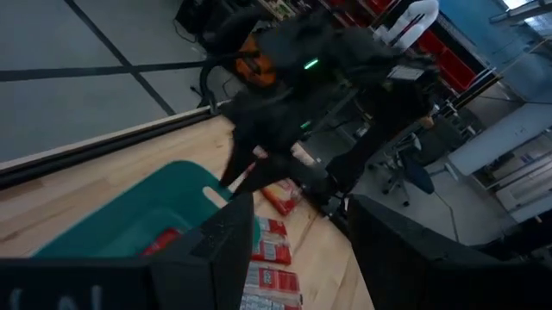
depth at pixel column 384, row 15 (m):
3.6
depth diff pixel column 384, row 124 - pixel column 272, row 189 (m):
-0.1
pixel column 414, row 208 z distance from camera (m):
3.6
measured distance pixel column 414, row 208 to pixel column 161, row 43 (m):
3.5
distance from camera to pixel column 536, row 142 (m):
4.4
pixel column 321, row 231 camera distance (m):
0.7
